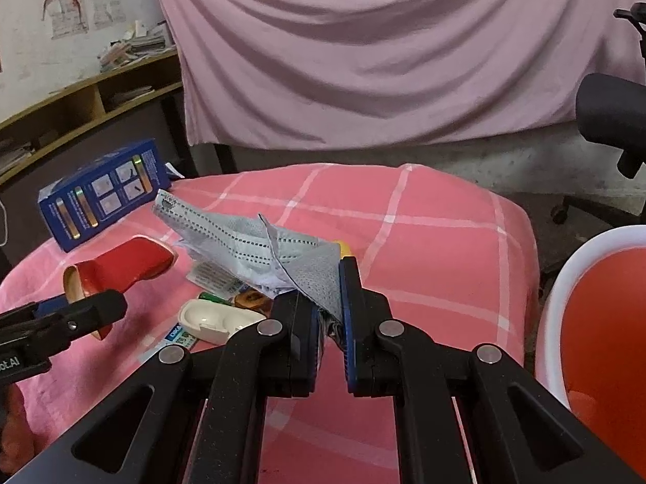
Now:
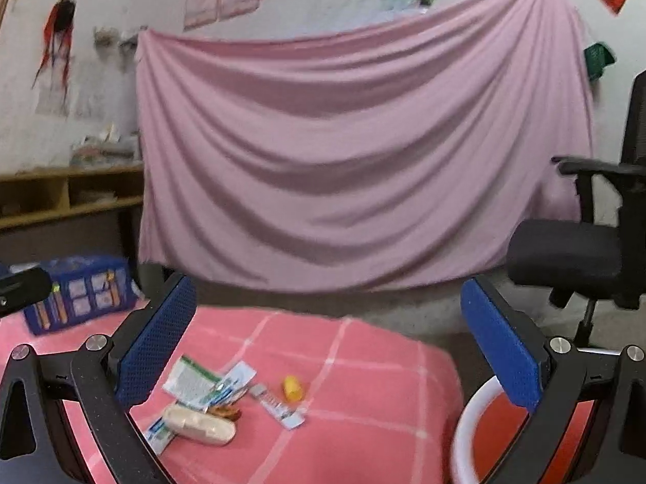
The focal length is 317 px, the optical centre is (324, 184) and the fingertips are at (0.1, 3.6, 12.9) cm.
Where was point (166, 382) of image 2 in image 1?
[191, 272]
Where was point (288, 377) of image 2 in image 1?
[339, 244]
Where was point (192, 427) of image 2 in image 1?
[212, 329]
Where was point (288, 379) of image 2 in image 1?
[339, 246]
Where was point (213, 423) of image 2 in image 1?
[239, 319]
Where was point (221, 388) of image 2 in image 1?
[256, 269]
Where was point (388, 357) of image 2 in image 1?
[459, 213]
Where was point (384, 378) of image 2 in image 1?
[457, 239]
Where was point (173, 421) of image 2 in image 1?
[189, 324]
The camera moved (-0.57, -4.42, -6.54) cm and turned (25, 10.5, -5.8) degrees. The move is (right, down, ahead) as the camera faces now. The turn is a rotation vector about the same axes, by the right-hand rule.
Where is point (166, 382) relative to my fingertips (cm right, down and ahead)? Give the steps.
In image 1: (191, 272)
Lens distortion: too large to triangulate
Estimated depth ~ 22.5 cm
Right of the camera ~ -14.7 cm
Down from the camera ~ 18.4 cm
From the fingertips = (right, down, depth) - fingertips = (-14.7, 18.4, 22.5) - (0.1, 3.6, 12.9) = (-14.8, 14.8, 9.6) cm
Is that point where the fingertips would close? no
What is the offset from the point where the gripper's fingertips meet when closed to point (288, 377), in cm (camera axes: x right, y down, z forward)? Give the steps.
In image 1: (339, 244)
Lens distortion: too large to triangulate
Estimated depth ~ 26.4 cm
Right of the camera ~ -3.4 cm
Down from the camera ~ 18.7 cm
From the fingertips = (right, down, depth) - fingertips = (-3.4, 18.7, 26.4) - (0.1, 3.6, 12.9) = (-3.5, 15.1, 13.5) cm
Is that point where the fingertips would close? no
